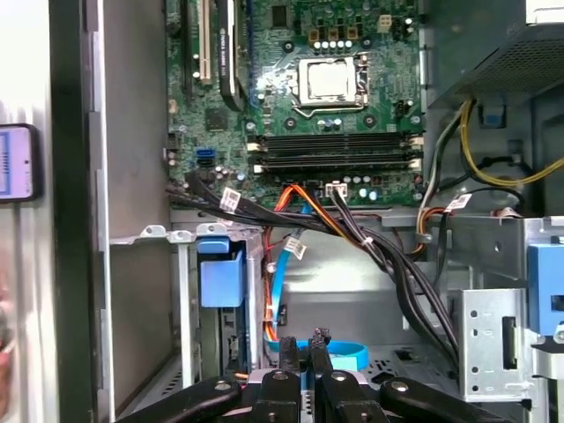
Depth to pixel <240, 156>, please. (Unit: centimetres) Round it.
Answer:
33 cm.
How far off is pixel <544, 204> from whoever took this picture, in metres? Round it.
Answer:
0.31 m.
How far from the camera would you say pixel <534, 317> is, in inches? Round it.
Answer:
7 in.
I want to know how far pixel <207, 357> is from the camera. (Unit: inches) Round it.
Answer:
8 in.
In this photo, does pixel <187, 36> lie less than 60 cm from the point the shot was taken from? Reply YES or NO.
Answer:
YES.
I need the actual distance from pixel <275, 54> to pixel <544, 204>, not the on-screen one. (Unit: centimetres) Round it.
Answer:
28 cm.
